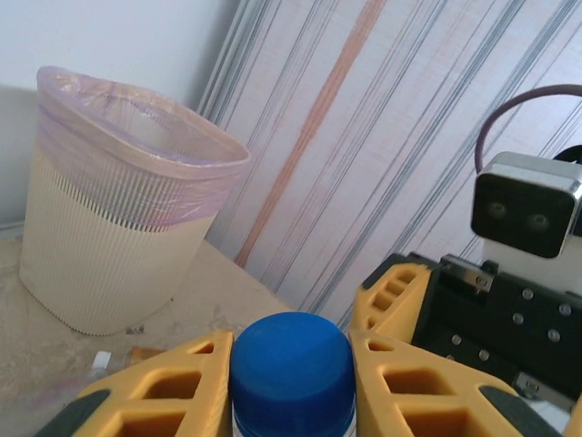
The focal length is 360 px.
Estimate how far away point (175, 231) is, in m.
0.455
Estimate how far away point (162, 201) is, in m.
0.402
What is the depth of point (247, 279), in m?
0.808
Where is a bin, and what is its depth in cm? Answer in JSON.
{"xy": [109, 245], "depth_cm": 42.5}
